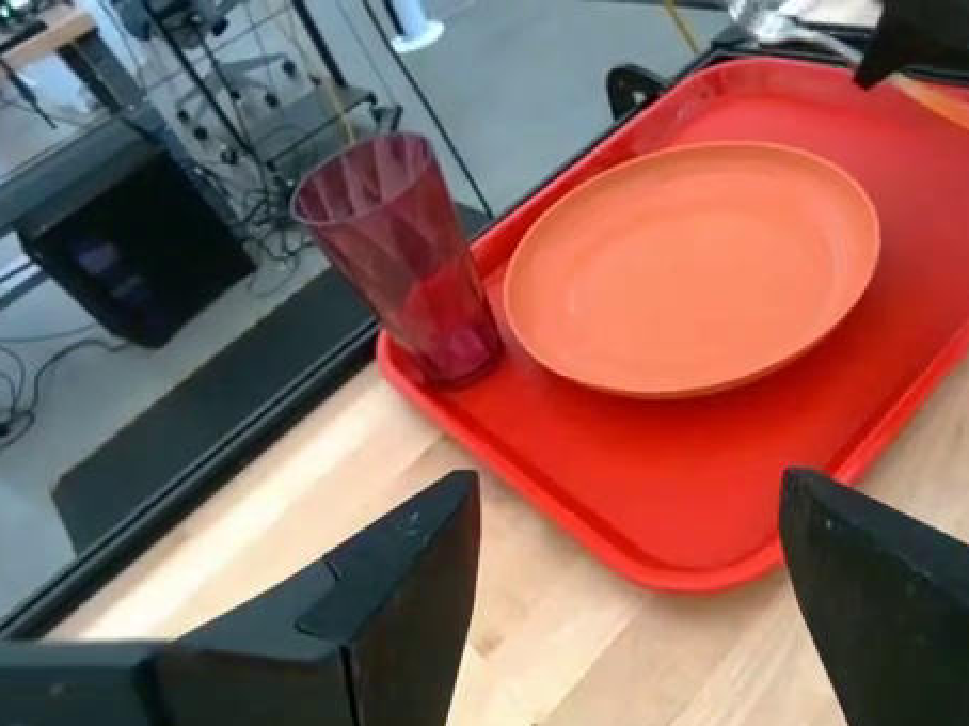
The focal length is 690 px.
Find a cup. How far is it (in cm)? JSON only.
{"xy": [408, 242], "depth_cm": 39.7}
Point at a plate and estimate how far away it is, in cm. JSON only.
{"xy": [692, 267], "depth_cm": 49.9}
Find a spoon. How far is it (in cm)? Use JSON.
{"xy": [948, 107], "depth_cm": 51.1}
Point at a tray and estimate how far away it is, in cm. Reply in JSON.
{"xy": [649, 477], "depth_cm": 40.0}
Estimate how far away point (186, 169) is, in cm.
236.4
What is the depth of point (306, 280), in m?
2.42
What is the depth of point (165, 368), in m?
2.34
